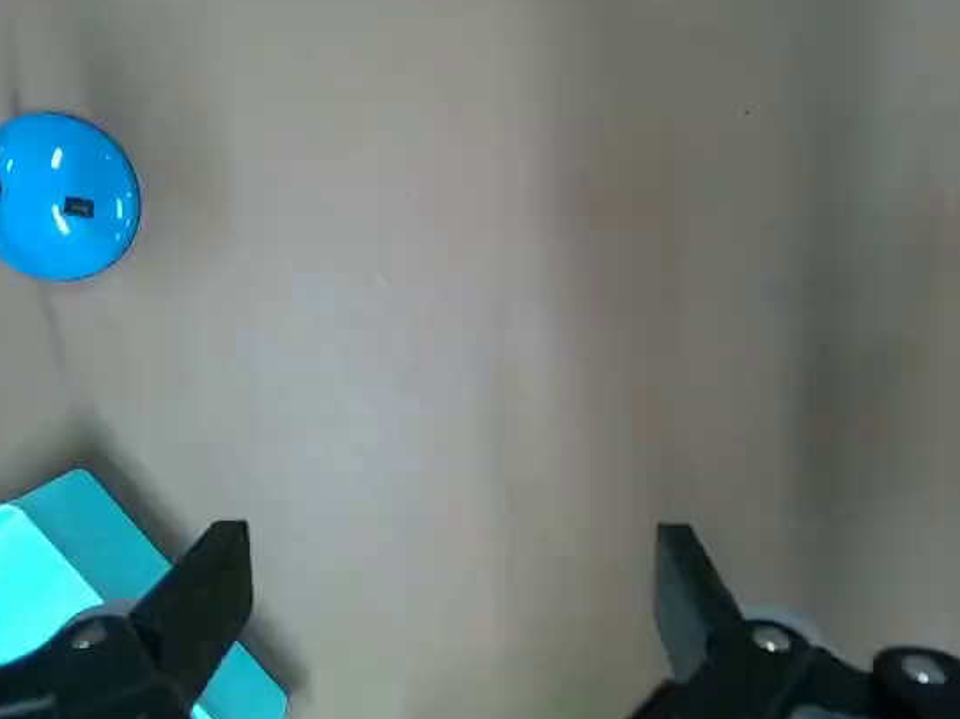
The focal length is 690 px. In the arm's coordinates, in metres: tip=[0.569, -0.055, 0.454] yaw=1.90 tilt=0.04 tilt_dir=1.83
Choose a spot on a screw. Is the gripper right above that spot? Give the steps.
Screw: pixel (921, 668)
Where the gripper would land: (471, 301)
Error right in the picture: about 0.062 m
Error up in the picture: about 0.013 m (as if seen from straight overhead; perspective puts the point's pixel below the landing spot)
Picture right, in the arm's axes = (cos(yaw), sin(yaw)) = (cos(1.90), sin(1.90)) = (-0.323, 0.946)
Picture up, in the arm's axes = (-sin(yaw), cos(yaw)) = (-0.946, -0.323)
Move = error right * picture right + error up * picture up = 0.062 * (-0.323, 0.946) + 0.013 * (-0.946, -0.323) = (-0.032, 0.054) m
Target = tip + move = (0.569, -0.055) + (-0.032, 0.054) = (0.537, -0.001) m
Length of the move = sqrt((-0.032)^2 + 0.054^2) = 0.063 m
Lined up (within 0.02 m)? 0.063 >= 0.02, so no
